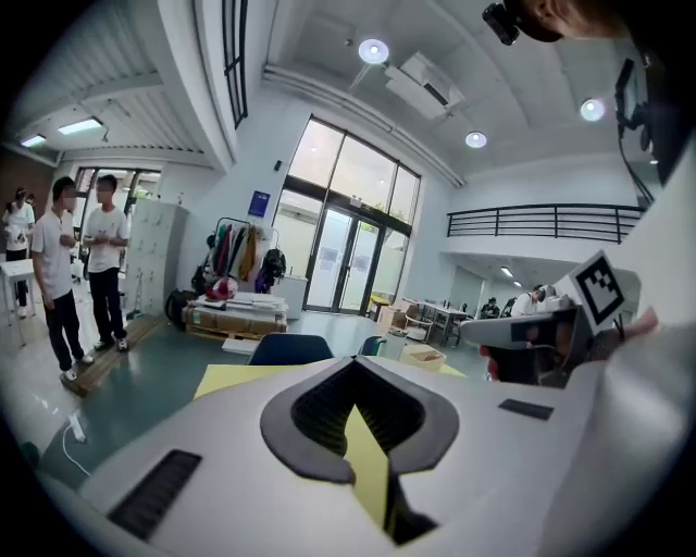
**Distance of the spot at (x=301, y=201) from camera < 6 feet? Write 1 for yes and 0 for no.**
0

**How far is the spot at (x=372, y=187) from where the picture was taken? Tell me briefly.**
Approximately 12.7 feet.

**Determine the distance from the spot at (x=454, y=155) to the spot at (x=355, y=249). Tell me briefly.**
About 13.8 feet.

